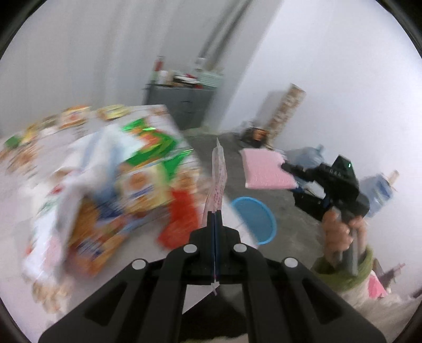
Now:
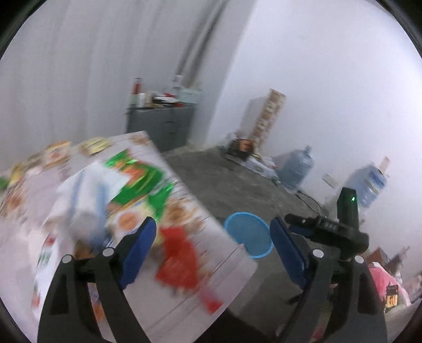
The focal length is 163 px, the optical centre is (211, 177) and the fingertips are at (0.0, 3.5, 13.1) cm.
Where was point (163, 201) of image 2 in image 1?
[175, 167]
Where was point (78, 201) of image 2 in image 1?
[92, 156]
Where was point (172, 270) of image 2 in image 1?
[173, 235]
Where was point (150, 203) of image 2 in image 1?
[162, 166]
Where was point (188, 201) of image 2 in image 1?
[199, 173]
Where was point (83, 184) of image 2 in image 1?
[98, 142]
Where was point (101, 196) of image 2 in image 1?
[113, 156]
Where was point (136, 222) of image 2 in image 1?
[146, 183]
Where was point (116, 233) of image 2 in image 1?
[124, 191]
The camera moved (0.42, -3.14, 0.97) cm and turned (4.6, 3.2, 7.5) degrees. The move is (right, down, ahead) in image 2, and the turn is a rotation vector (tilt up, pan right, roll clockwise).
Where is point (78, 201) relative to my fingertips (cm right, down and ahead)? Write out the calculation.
Same point in image 1: (92, 156)
Lens distortion: too large to triangulate
Estimated depth ≈ 18.4 cm
Right of the camera ≈ -20.0 cm
Down from the camera ≈ 3.5 cm
Offset = (right, down, depth) - fingertips = (-20.0, 3.5, 18.4) - (0.0, 3.5, 13.1) = (-20.0, 0.0, 5.3) cm
Is that point where the fingertips would close? no
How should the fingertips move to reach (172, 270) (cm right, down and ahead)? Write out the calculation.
Same point in image 1: (173, 235)
Lens distortion: too large to triangulate
Estimated depth ≈ 23.9 cm
Right of the camera ≈ -6.6 cm
Down from the camera ≈ 15.7 cm
Offset = (right, down, depth) - fingertips = (-6.6, 15.7, 23.9) - (0.0, 3.5, 13.1) = (-6.6, 12.2, 10.8) cm
Is that point where the fingertips would close? no
